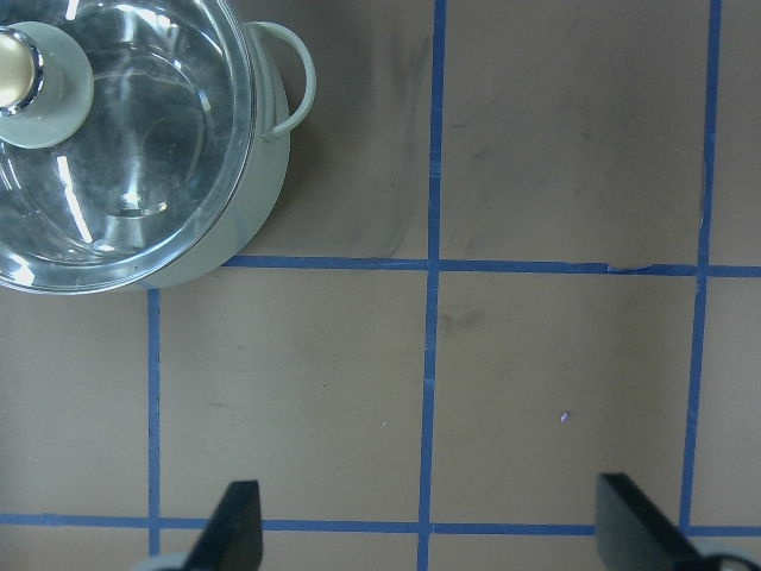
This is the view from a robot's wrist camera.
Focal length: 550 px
The axial distance from the jaws to the pot at 146,121 is 26.2 cm.
Centering the claw on the pot at 146,121 means moving it 18.8 cm left and 15.6 cm up.
